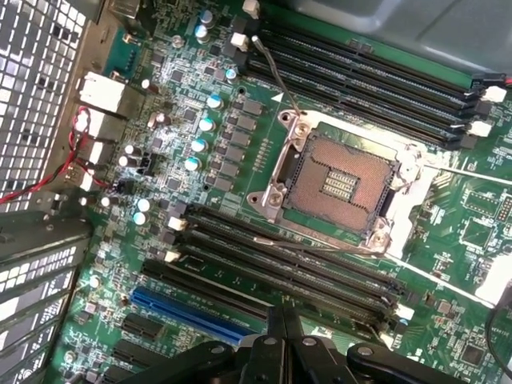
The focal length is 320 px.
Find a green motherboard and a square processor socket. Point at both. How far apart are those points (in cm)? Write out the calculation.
Green motherboard: at (462, 220), depth ≈ 19.8 cm
Square processor socket: at (338, 187), depth ≈ 20.2 cm
Gap across the image ≈ 8.1 cm
Depth gap = 20.2 - 19.8 = 0.4 cm
Total distance = √(gap across the image² + depth gap²) = √(8.1² + 0.4²) = 8.1 cm
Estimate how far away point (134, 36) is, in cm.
20.2
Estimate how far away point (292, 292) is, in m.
0.204
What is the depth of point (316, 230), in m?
0.204
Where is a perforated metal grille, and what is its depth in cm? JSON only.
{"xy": [40, 30], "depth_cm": 14.3}
